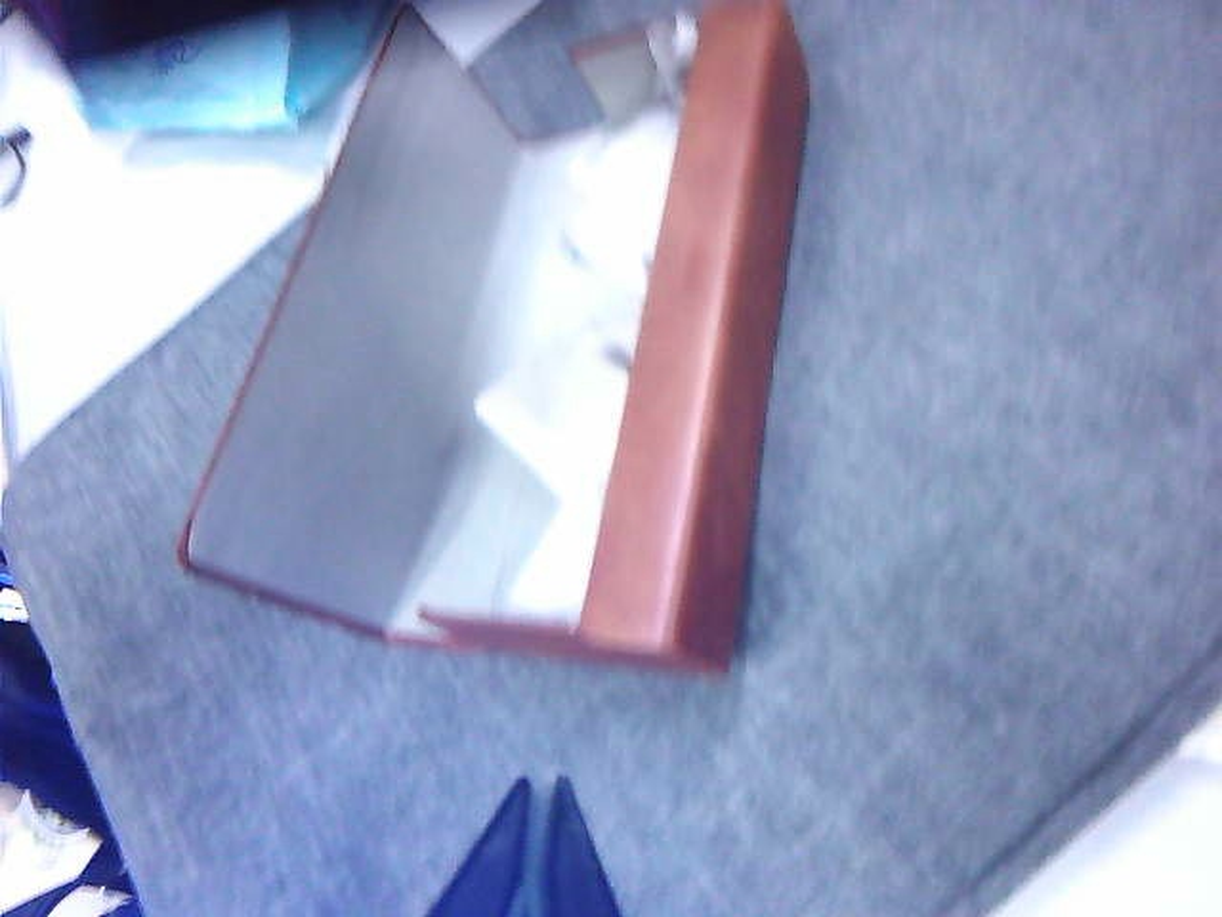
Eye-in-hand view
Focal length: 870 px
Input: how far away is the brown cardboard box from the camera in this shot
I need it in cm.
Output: 20
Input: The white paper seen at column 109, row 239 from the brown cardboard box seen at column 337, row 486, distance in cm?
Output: 24
